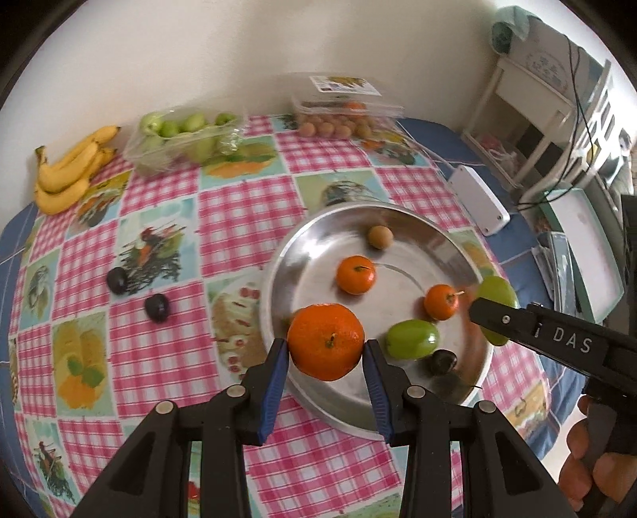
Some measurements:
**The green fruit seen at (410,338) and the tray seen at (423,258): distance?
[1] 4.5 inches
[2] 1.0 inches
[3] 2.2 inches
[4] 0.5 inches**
[1]

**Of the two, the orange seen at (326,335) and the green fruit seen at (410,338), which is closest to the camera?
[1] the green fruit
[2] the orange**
[2]

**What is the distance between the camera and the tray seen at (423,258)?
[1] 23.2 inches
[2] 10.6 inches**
[2]

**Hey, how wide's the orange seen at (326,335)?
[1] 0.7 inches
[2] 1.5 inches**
[2]

